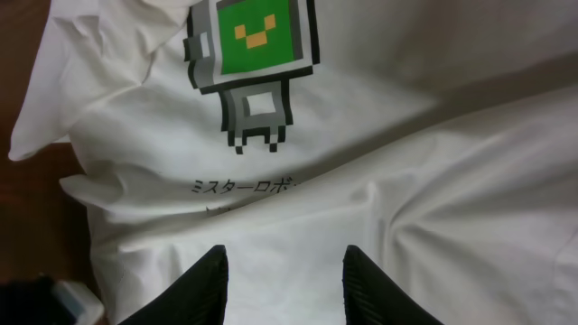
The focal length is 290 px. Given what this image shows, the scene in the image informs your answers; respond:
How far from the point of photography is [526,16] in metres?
0.15

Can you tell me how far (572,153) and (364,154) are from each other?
0.347 ft

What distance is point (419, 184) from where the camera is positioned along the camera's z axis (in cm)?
18.1

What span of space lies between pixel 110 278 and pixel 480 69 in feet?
1.25

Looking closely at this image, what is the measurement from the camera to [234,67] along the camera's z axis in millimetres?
223

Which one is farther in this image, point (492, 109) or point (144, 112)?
point (144, 112)

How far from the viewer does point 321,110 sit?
0.20m

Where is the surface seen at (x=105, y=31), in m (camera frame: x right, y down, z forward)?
(-0.171, -0.123, 0.273)

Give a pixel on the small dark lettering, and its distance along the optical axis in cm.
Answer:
[240, 188], 23.1 cm

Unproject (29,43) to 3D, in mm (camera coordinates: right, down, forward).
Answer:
(-287, -131, 324)

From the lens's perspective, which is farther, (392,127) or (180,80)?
(180,80)

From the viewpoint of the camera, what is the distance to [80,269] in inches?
13.23

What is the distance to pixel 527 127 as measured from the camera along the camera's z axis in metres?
0.16

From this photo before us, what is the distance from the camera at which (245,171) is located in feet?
0.75

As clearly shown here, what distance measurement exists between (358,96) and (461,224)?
10.0 centimetres

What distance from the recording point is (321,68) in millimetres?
197

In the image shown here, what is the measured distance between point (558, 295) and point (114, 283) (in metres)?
0.37

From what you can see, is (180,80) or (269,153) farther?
(180,80)
